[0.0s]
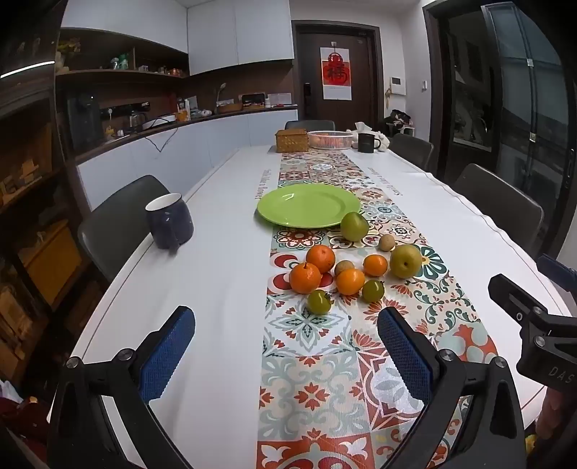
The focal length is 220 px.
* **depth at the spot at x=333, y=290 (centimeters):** 28.2
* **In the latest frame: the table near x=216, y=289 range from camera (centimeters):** 29.8
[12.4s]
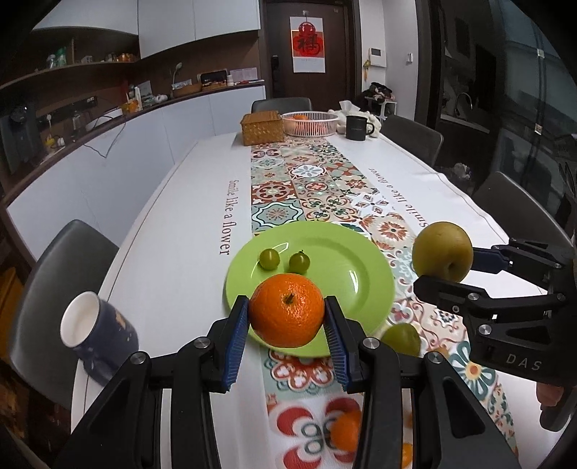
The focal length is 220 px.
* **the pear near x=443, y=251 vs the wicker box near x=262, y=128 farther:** wicker box
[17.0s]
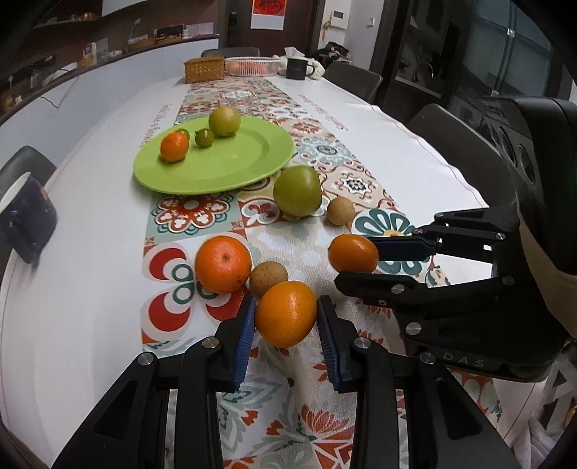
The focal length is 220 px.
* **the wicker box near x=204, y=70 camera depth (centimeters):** 60.4
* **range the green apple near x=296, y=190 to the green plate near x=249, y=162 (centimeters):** 10.8
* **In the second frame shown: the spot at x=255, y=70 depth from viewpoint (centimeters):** 149.6
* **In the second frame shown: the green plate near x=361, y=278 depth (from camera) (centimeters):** 28.5
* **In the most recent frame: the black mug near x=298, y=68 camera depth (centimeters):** 67.5
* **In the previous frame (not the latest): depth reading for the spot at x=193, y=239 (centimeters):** 37.8
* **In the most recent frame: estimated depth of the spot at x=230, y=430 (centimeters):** 10.0
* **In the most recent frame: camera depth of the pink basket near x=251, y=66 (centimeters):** 66.2
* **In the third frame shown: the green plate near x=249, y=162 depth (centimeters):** 26.1
